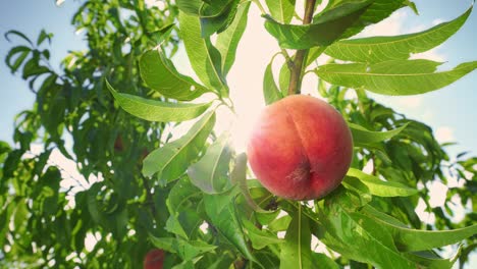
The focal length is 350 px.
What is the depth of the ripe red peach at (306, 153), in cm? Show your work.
Edge pixels: (246, 147), (353, 147)
True size ≈ 7.0 cm
Size in pixels = 353 − 246 = 107 px
Distance = focal length × true size / size in pixels = 350 × 7.0 / 107 = 22.9 cm
